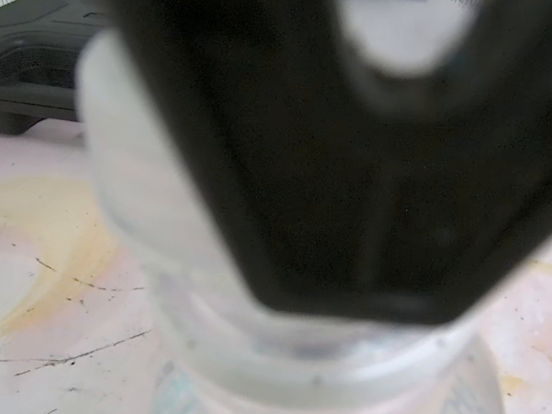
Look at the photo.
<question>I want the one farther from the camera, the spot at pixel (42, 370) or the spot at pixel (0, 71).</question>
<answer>The spot at pixel (0, 71)</answer>
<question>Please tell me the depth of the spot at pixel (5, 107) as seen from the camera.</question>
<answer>0.391 m</answer>
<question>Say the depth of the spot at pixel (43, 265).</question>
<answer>0.290 m</answer>
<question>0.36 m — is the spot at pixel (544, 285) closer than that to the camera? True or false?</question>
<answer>True</answer>
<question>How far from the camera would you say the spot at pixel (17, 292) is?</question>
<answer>0.271 m</answer>
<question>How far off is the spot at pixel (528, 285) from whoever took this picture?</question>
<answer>0.255 m</answer>
